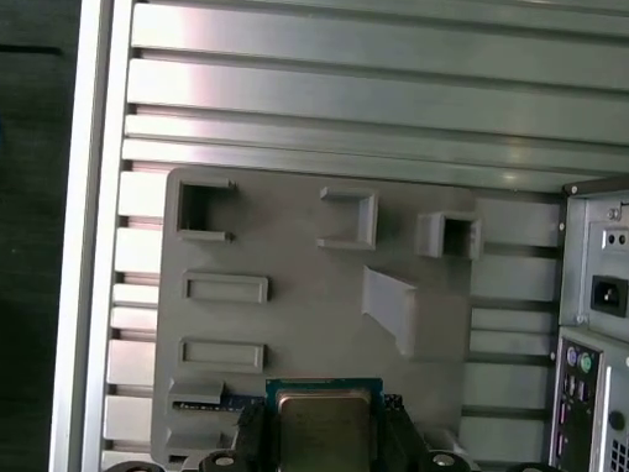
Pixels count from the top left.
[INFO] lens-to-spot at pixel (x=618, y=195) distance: 32cm
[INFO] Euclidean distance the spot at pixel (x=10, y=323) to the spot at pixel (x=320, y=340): 109cm
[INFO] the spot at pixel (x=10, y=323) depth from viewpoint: 114cm
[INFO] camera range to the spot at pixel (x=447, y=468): 11cm
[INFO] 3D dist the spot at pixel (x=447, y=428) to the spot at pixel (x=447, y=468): 27cm
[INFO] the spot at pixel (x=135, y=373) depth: 34cm
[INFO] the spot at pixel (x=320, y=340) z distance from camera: 35cm
